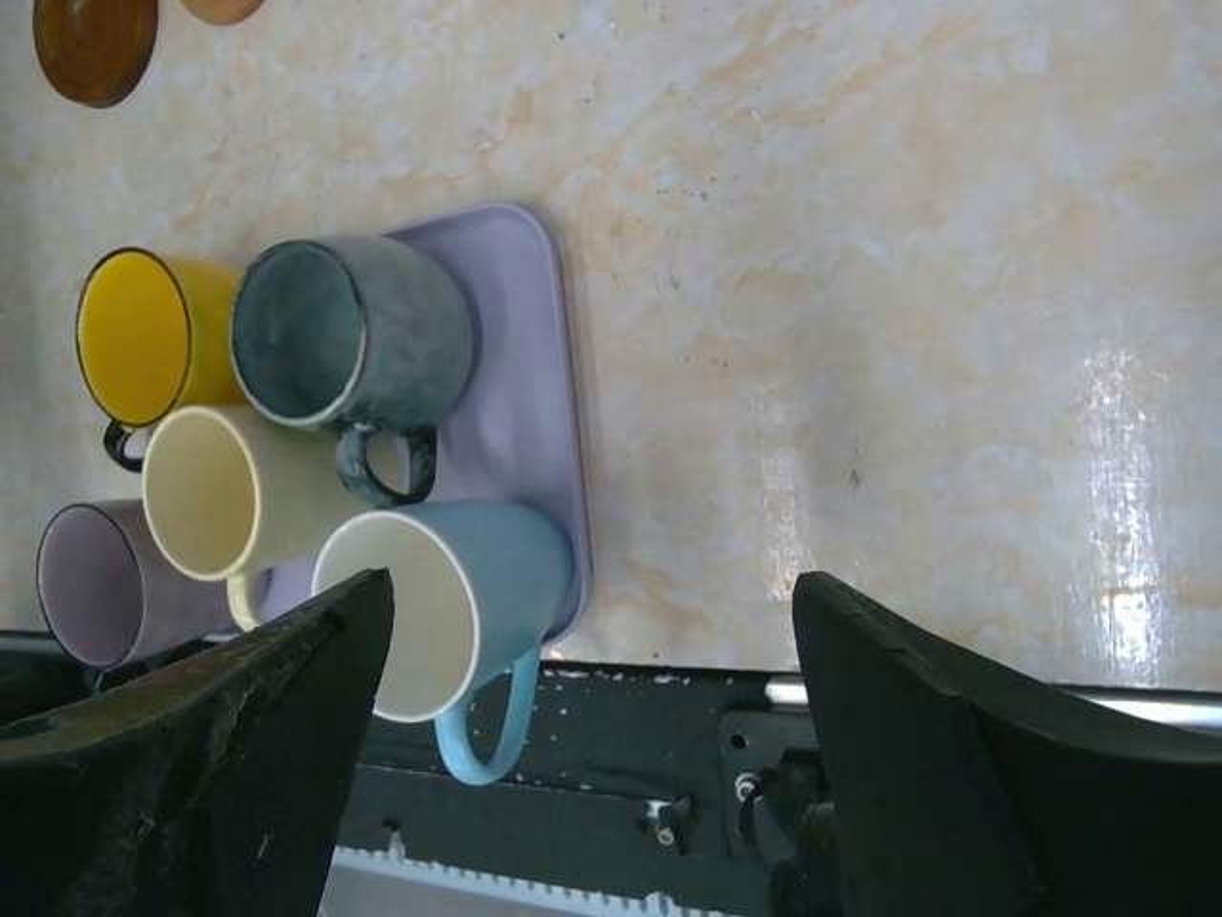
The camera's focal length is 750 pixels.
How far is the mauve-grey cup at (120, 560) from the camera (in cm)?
39.4
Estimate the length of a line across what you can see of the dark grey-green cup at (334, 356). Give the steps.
True size ≈ 10.4 cm
Edge pixels: (233, 322), (458, 398)
Size in the image = √((458 - 233)² + (398 - 322)²) = 237 px
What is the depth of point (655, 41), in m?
0.334
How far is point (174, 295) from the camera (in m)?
0.398
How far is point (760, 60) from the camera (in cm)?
31.6
